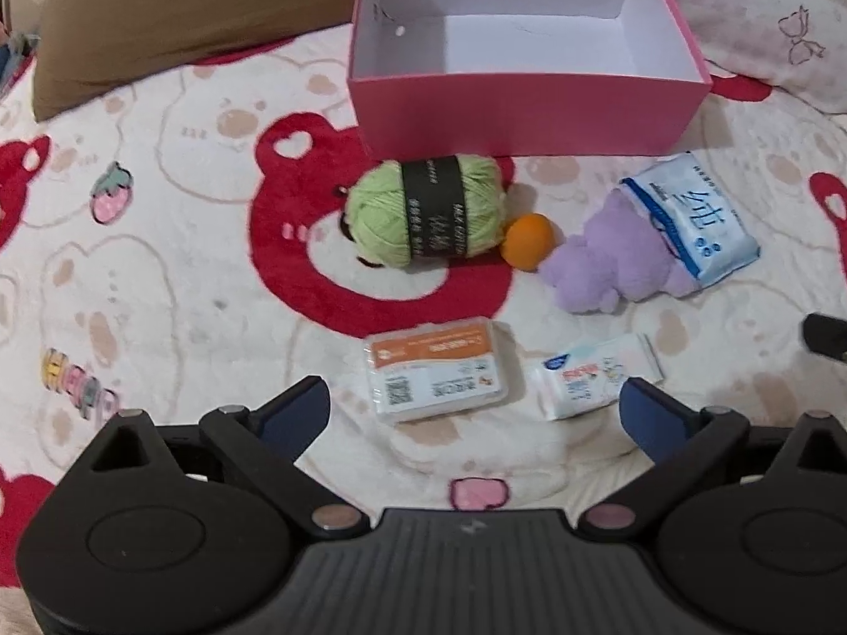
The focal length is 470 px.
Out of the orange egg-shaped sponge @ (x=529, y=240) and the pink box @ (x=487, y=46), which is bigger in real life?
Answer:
The pink box
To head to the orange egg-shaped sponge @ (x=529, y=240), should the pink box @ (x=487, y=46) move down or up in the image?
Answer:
Down
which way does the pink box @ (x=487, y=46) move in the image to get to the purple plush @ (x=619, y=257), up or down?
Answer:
Down
